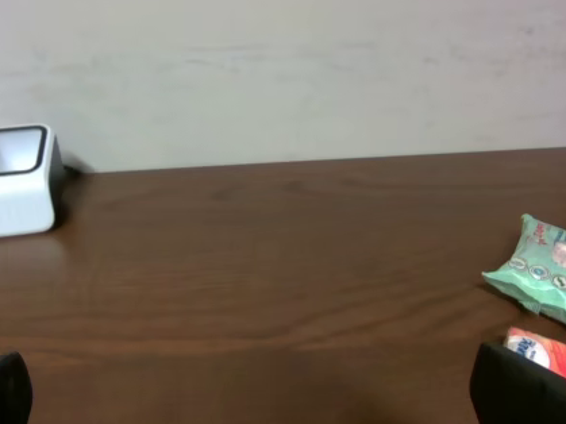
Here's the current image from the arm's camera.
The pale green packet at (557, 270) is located thirty-five centimetres from the end effector's fingertips.
